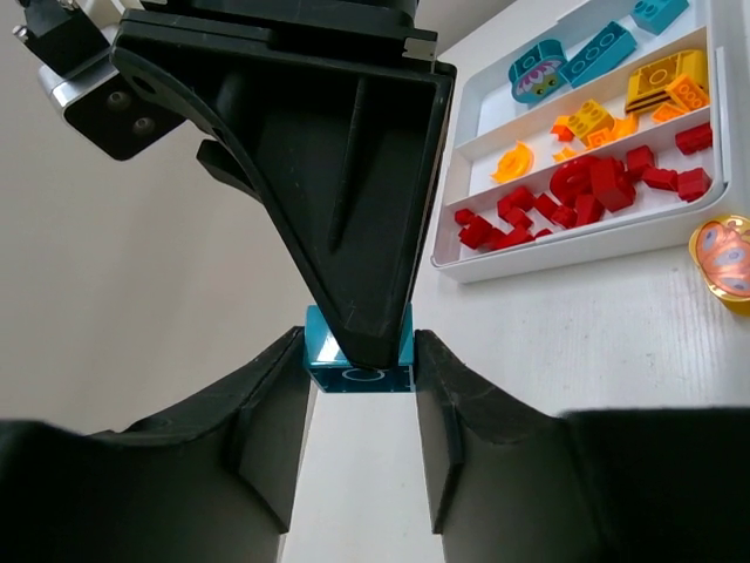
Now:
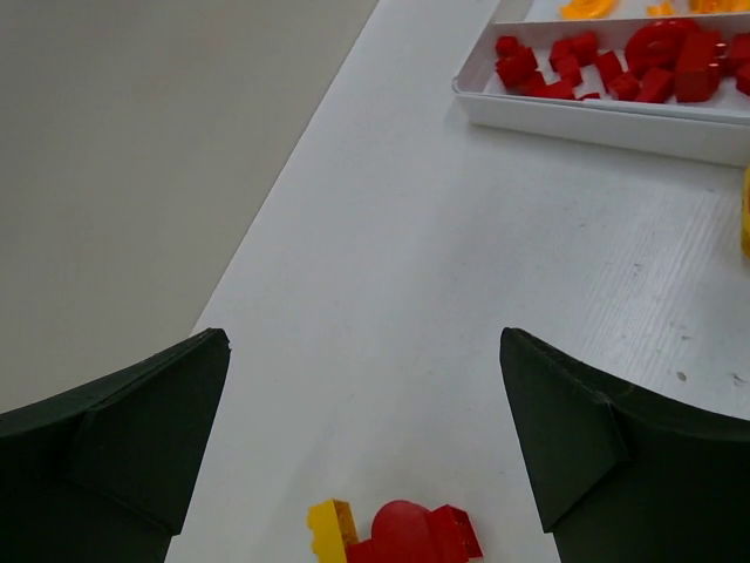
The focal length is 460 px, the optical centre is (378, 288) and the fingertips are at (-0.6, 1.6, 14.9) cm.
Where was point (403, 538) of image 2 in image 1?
out of view
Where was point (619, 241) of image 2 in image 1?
[623, 338]
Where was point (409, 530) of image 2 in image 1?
out of view
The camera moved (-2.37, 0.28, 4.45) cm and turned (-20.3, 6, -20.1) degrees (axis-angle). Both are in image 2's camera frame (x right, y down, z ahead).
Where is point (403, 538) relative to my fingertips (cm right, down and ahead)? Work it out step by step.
Same point in image 1: out of view, so can't triangulate
Depth ≈ 28.1 cm
Right of the camera ≈ 1.6 cm
Down from the camera ≈ 15.5 cm
Offset = (right, down, depth) − fingertips = (1.6, 15.5, 28.1) − (-0.6, 1.6, 14.9) = (2.2, 13.9, 13.2) cm
Between the fingers? no
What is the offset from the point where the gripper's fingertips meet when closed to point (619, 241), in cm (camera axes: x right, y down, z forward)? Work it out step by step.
Same point in image 1: (623, 338)
Lens distortion: small
Without the rotation = (623, 338) rotated by (20.3, -6, 20.1) degrees = (561, 248)
Shift in x = 561 − 619 = -58 px
Pixels from centre = 561 − 378 = 183 px
Depth = (focal length × move right − pixels from centre × move ahead) ÷ shift = (460 × (-2.37) − 183 × 4.45) ÷ (-58) = (-1090.2 − 814.35) ÷ (-58) = -1904.55 ÷ (-58) = 32.8 cm
Right of the camera = (x − centre x) × depth ÷ focal length = (619 − 378) × 32.8 ÷ 460 = 17.2 cm
Down from the camera = (y − centre y) × depth ÷ focal length = (241 − 288) × 32.8 ÷ 460 = -3.4 cm
Offset = (right, down, depth) − fingertips = (17.2, -3.4, 32.8) − (-0.6, 1.6, 14.9) = (17.8, -5.0, 17.9) cm
Between the fingers? no
